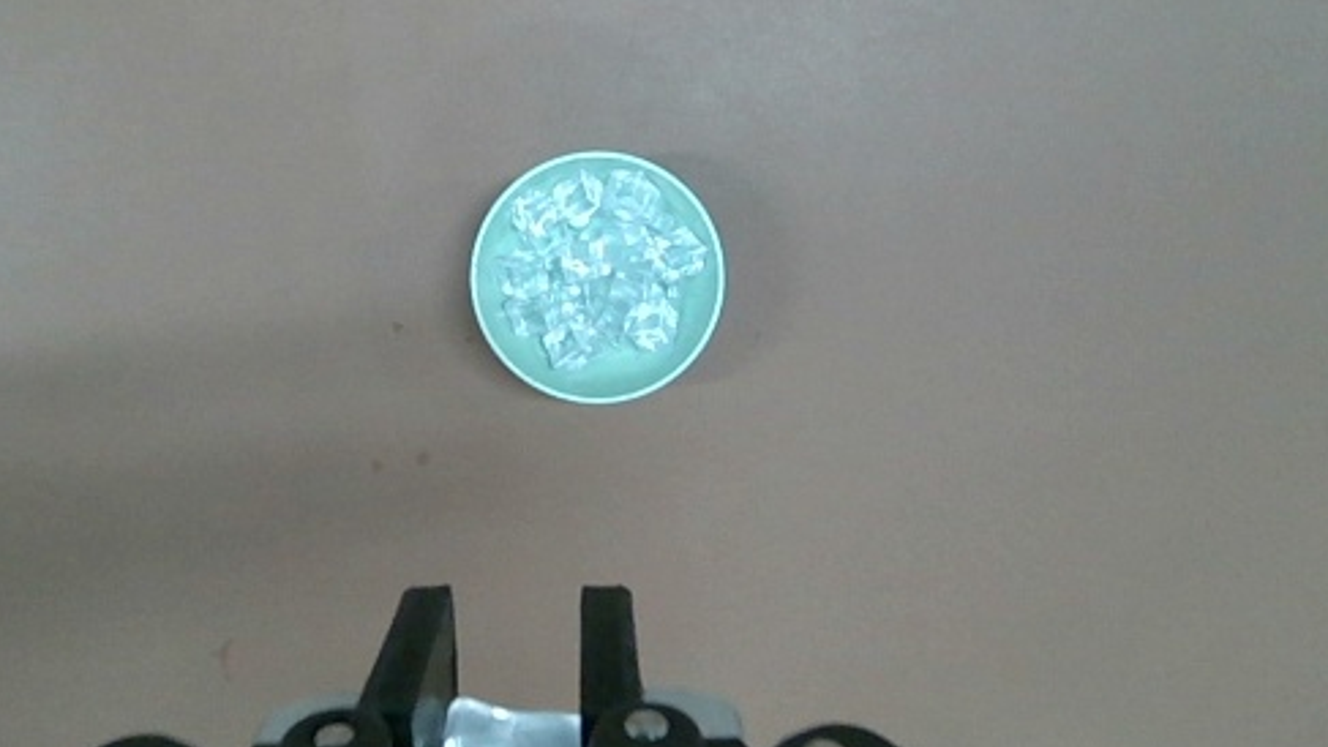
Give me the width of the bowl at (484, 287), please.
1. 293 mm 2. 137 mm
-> 2
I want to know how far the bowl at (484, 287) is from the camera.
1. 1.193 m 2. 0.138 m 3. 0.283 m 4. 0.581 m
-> 4
